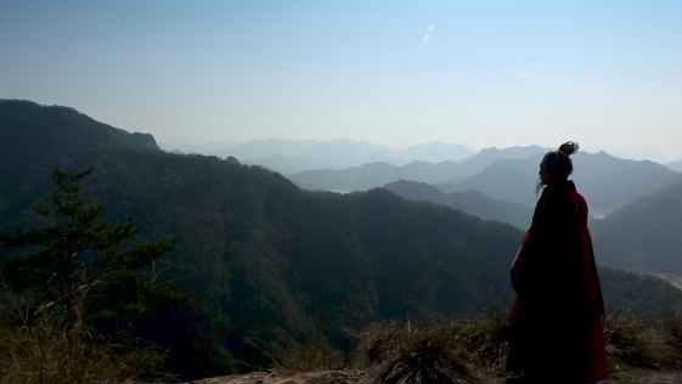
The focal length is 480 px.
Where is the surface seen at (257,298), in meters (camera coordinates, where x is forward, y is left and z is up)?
(77.20, 13.47, -17.06)

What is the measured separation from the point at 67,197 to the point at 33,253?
2.19 meters

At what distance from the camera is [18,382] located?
2582mm

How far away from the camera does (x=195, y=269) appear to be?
7675 centimetres

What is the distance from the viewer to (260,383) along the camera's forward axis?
3.90m

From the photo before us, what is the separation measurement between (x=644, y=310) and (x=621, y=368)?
6.53 feet

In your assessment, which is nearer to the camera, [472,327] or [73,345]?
[73,345]

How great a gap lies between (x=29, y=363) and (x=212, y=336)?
60.2 m

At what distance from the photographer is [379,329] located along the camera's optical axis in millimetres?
4607

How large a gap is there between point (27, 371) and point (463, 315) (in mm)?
4215

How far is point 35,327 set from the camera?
2963mm

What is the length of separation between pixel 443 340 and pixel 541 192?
4.86 feet

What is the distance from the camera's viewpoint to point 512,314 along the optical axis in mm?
4021

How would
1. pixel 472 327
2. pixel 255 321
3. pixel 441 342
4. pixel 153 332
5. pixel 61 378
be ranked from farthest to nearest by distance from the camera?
pixel 255 321, pixel 153 332, pixel 472 327, pixel 441 342, pixel 61 378

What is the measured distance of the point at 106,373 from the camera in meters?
2.70

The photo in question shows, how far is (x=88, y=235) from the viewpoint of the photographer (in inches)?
631

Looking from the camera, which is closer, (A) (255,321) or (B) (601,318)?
(B) (601,318)

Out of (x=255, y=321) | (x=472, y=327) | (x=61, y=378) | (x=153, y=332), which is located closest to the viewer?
(x=61, y=378)

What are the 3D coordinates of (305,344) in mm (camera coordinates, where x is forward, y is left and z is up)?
(5075, 372, -1605)

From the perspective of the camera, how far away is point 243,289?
259ft

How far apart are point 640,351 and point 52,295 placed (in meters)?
12.8

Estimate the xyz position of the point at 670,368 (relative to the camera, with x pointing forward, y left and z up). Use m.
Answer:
(4.51, -3.06, -1.64)
